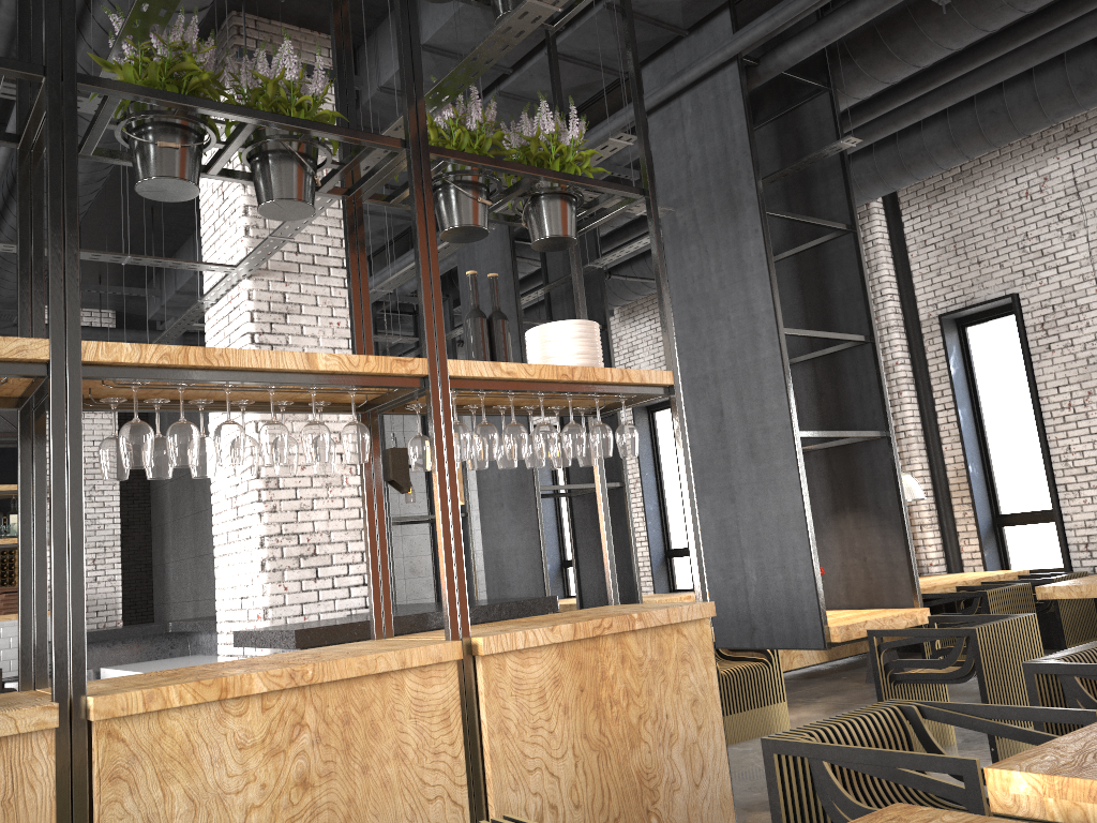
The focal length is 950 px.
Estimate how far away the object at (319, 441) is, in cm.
357.9
